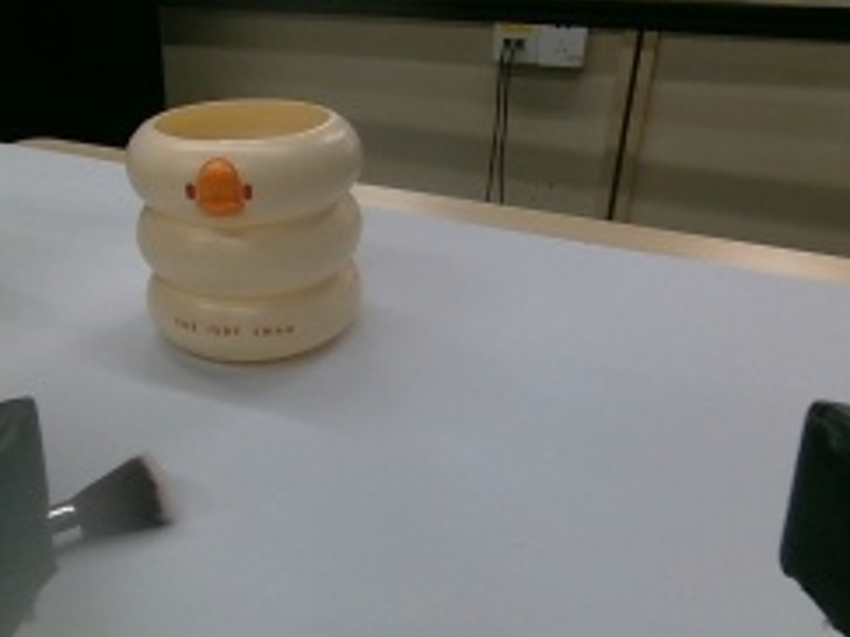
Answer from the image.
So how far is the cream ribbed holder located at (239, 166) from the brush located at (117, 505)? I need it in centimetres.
13.6 cm
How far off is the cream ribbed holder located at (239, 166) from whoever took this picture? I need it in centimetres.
29.5 cm
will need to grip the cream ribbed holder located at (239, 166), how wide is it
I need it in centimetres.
9.6 cm
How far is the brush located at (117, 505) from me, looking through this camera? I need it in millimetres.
251 mm
